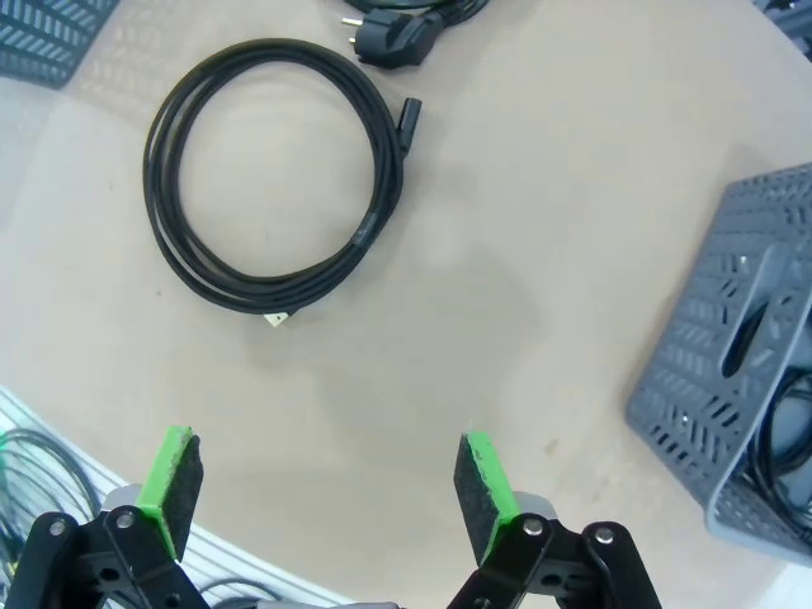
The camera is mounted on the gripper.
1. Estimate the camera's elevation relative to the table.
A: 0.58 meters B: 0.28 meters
B
